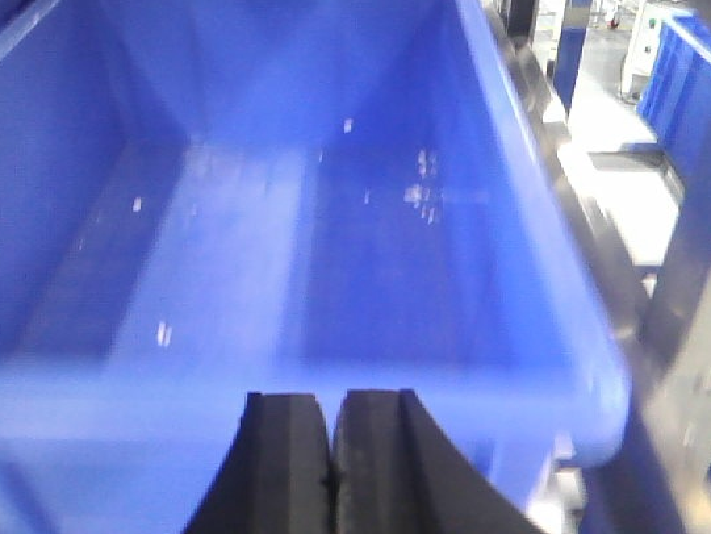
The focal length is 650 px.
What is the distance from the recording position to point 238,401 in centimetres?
22.6

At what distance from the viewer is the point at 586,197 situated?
60.0 centimetres

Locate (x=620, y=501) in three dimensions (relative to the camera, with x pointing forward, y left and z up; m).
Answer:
(0.416, -0.166, -0.147)

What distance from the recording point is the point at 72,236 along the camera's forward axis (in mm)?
541

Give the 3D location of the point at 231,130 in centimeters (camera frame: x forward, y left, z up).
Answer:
(66.1, 12.7, 14.0)

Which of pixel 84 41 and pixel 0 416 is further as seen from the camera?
pixel 84 41

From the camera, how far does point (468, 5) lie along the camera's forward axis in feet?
1.724

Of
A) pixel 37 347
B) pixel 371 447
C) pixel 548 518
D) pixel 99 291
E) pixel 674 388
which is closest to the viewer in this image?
pixel 371 447

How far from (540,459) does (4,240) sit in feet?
1.235

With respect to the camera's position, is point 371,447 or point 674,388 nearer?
point 371,447

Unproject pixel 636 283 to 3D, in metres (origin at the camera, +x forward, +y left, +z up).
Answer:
(0.513, -0.217, -0.013)

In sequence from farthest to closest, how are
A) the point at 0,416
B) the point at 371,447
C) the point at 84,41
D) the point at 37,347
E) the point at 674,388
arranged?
the point at 84,41 → the point at 37,347 → the point at 674,388 → the point at 0,416 → the point at 371,447

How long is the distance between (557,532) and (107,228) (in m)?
0.424

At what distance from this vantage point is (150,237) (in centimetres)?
55.6

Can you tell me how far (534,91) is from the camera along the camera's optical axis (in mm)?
776

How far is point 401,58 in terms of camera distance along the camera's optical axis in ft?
2.024

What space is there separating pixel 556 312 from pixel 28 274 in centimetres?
37.9

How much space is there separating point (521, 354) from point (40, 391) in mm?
204

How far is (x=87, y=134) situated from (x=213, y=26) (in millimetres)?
152

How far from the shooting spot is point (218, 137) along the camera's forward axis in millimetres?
666

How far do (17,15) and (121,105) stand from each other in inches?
4.93

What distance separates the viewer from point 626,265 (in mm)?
530

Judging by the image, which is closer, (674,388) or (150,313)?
(674,388)
